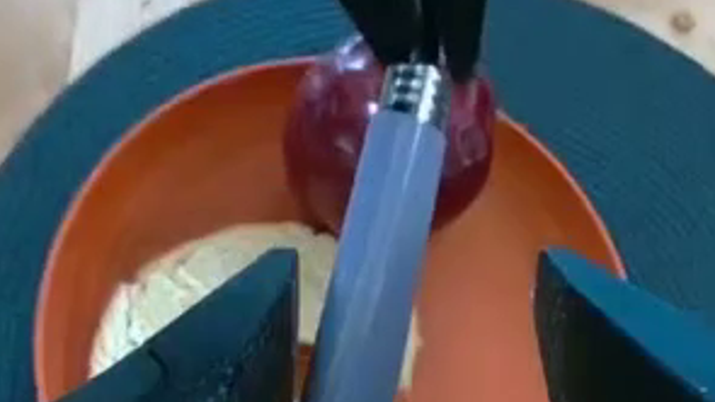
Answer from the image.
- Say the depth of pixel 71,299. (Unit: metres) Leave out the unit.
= 0.251
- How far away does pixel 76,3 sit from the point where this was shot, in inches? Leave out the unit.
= 12.9
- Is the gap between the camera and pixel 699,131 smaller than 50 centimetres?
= yes
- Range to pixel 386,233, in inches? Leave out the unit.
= 4.3
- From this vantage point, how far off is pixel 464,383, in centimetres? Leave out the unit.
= 28.0
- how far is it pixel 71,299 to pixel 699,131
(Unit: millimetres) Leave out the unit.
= 279
